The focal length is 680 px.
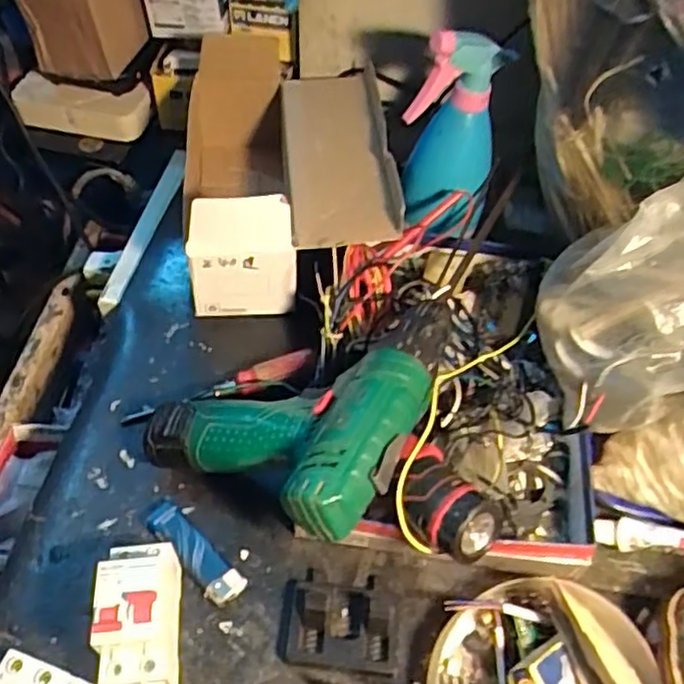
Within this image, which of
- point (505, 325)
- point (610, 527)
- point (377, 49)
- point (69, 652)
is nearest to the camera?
point (69, 652)

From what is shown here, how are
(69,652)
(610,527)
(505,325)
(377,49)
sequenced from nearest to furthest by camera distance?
(69,652) → (610,527) → (505,325) → (377,49)

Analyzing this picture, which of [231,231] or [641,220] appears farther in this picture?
[231,231]

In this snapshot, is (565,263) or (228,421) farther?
(565,263)

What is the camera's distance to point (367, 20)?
2.301ft

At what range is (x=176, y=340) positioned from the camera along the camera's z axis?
564 mm

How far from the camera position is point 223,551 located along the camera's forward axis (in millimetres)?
459

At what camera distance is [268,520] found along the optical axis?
47.6 centimetres

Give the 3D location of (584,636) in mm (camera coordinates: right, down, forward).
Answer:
(132, 161, 369)

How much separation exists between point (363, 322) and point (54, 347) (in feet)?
1.058

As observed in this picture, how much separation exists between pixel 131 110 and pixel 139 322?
0.897ft

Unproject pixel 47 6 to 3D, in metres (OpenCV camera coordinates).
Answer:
(-0.277, -0.315, 0.636)

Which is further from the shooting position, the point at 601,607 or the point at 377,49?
the point at 377,49

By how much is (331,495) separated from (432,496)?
0.066m

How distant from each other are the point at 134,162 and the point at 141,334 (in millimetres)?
266

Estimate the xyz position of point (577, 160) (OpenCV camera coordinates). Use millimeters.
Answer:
(180, -139, 517)

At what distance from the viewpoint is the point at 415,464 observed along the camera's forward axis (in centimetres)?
42.0

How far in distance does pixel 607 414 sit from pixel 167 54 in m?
0.555

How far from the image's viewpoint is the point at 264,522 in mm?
474

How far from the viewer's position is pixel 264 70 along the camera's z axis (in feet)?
2.123

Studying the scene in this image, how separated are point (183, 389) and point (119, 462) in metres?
0.074

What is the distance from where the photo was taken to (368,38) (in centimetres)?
67.0

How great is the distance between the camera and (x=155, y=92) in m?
0.710
